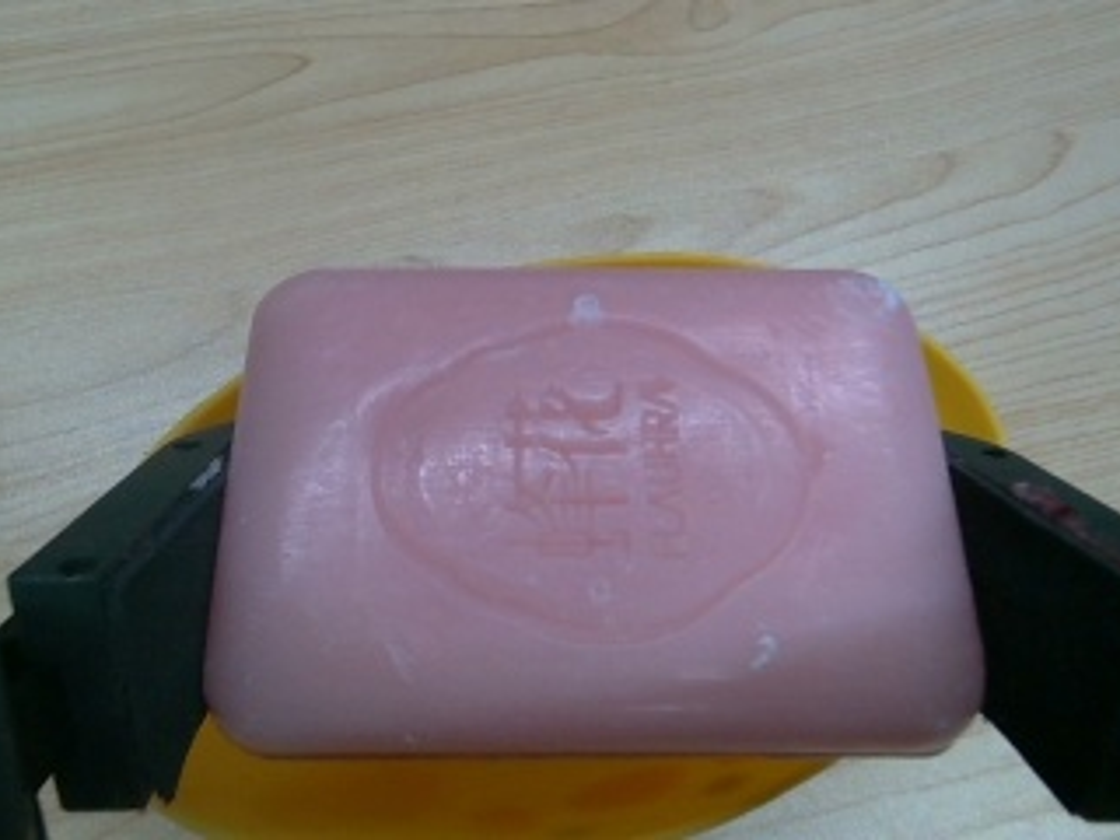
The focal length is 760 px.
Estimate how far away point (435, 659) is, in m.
0.07
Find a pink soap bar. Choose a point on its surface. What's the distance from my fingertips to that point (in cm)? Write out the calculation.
Where the fingertips would meet: at (565, 470), depth ≈ 11.4 cm
Pink soap bar: at (589, 530), depth ≈ 7.5 cm
Ahead = object depth − fingertip depth = 7.5 − 11.4 = -3.9 cm
Right of the fingertips ≈ -0.1 cm
Down from the fingertips ≈ 0.3 cm
Straight-line distance = √(ahead² + right² + down²) = √((-3.9)² + (-0.1)² + 0.3²) = 3.9 cm
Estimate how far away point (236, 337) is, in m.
0.16
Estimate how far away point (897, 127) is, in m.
0.19
